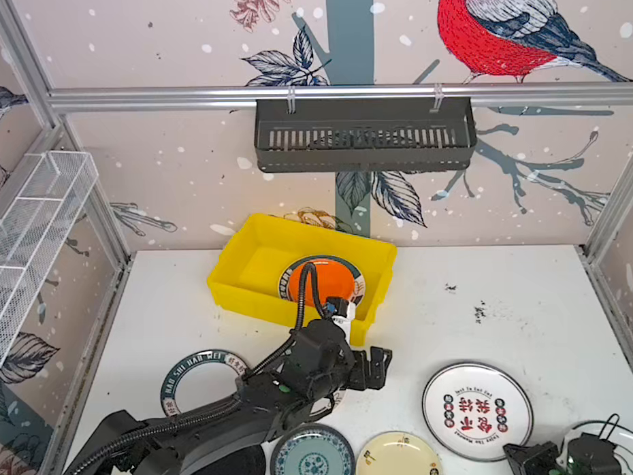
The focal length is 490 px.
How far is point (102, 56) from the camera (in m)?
0.926
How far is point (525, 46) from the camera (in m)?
0.931
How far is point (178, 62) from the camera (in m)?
0.933
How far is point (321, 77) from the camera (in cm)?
97.6
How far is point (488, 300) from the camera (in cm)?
114.2
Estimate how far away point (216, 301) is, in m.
1.124
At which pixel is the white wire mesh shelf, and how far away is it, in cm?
(15, 250), 82.3 cm
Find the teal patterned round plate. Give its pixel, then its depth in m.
(314, 464), 0.890 m
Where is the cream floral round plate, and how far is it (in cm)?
(399, 472), 88.8 cm
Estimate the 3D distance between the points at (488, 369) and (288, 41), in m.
0.726
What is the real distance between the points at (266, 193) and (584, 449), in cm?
83.1
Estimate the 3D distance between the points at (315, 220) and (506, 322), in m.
0.516
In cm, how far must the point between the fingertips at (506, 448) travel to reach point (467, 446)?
6.8
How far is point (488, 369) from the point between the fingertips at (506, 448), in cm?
15.6
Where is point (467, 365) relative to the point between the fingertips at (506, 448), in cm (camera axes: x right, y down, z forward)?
-3.9, -13.1, 10.8
